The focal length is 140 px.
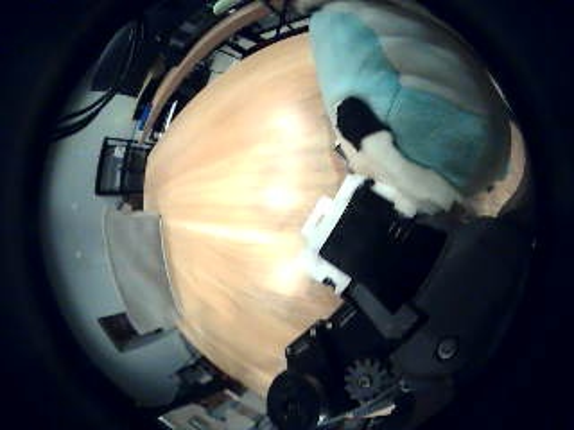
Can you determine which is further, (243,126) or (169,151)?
(169,151)

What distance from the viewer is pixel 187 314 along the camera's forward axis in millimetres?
248

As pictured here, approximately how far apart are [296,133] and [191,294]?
0.325m

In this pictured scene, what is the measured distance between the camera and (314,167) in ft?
0.318

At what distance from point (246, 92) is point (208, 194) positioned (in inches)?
5.42

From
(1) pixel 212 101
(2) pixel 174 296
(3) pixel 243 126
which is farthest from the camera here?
(2) pixel 174 296

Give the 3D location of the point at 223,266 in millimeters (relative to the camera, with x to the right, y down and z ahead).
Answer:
(-75, 66, 149)

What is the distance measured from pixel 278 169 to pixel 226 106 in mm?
134

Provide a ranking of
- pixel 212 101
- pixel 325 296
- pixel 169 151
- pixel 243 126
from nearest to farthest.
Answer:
pixel 325 296, pixel 243 126, pixel 212 101, pixel 169 151

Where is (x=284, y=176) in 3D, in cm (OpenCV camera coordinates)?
(-0.1, -2.8, 10.9)

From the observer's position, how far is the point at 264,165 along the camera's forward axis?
0.117 meters

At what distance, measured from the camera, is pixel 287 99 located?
0.343ft

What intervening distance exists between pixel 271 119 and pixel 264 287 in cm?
16.2

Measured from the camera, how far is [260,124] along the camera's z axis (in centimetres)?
11.9

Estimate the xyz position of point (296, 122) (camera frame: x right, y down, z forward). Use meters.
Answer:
(0.010, -0.075, 0.102)

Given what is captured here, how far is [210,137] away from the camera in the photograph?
0.159 metres

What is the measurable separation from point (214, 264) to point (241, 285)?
5.0 centimetres

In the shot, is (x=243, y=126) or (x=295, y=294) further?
(x=243, y=126)

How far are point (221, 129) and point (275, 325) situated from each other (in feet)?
0.782

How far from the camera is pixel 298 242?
4.11 inches

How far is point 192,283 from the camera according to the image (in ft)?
0.653

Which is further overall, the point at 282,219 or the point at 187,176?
the point at 187,176

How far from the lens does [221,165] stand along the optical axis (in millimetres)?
145
